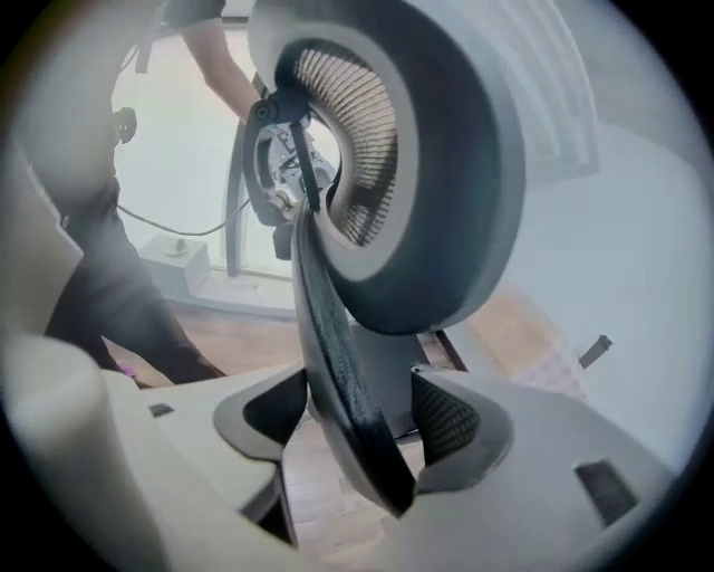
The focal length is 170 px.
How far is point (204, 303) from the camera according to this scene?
902 mm

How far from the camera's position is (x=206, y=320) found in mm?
878

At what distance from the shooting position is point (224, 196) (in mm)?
813

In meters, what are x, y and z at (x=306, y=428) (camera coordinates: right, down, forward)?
(-0.286, 0.798, 0.734)

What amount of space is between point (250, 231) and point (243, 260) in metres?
0.250

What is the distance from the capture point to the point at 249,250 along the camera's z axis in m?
1.133

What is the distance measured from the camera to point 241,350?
0.870m

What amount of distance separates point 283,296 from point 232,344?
479 mm

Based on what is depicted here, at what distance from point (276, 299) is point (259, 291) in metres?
0.149

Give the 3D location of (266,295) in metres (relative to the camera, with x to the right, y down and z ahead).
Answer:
(-0.663, 0.089, 1.120)

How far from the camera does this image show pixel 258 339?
0.965 meters

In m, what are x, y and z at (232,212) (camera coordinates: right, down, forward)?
(-0.781, -0.436, 0.859)

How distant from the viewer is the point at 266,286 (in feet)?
3.861

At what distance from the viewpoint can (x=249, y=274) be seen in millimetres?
1188

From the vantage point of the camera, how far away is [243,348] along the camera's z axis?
0.884 meters
